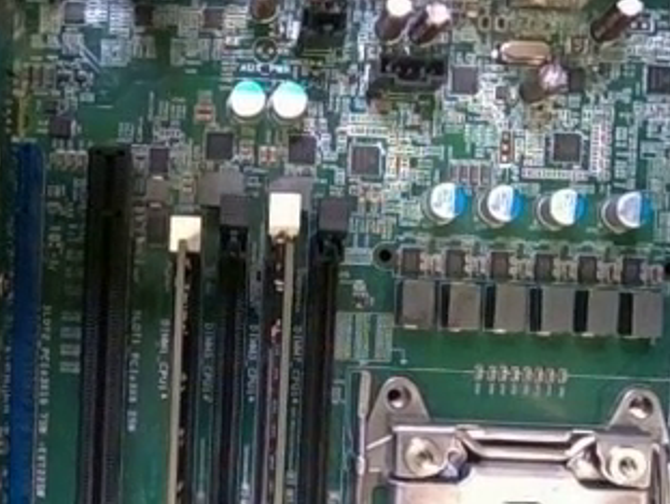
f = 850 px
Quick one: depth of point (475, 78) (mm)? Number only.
204
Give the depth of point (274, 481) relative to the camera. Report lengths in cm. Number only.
19
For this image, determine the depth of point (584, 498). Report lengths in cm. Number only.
20
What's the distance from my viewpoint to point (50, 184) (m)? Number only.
0.19
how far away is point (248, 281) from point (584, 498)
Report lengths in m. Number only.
0.09
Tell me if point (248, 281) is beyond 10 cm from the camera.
yep
